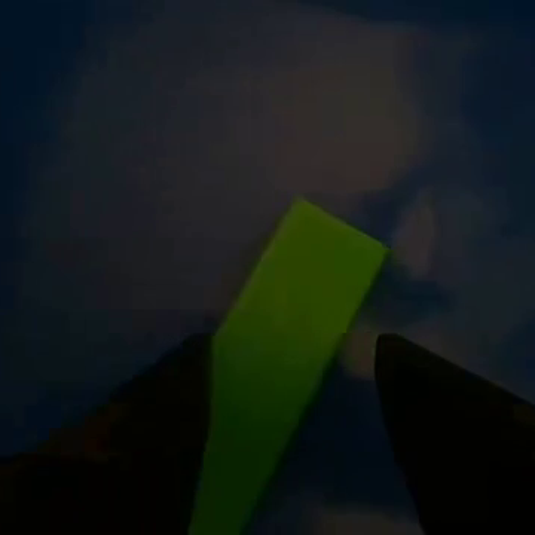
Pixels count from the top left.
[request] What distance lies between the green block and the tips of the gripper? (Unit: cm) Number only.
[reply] 1.0
